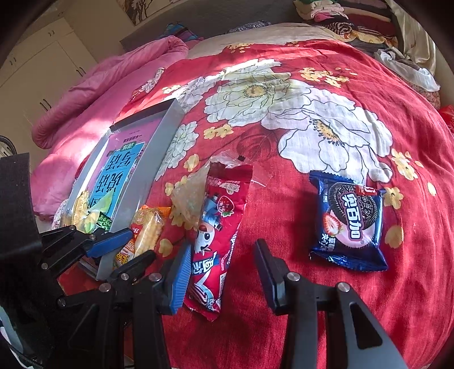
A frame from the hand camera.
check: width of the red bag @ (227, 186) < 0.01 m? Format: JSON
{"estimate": false}
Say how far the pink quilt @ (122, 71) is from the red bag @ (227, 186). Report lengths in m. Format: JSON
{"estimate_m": 0.882}
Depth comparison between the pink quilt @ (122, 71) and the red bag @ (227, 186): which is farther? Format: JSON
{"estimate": "pink quilt"}
